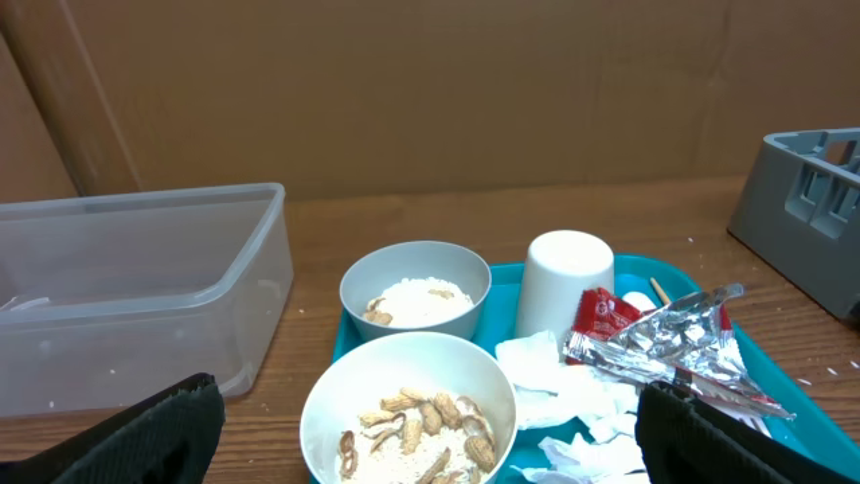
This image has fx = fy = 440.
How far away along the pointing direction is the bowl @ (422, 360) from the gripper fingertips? Still 0.158 metres.
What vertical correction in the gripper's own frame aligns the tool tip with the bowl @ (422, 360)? Move the gripper 0.128 metres down.
